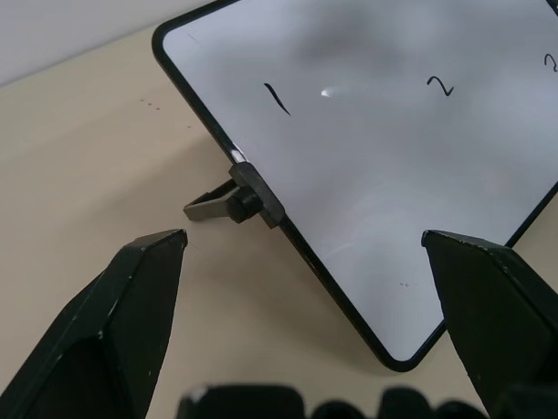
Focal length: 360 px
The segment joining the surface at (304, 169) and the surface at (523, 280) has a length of 106 millimetres.
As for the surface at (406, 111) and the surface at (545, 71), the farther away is the surface at (545, 71).
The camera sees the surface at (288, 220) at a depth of 154 millimetres.
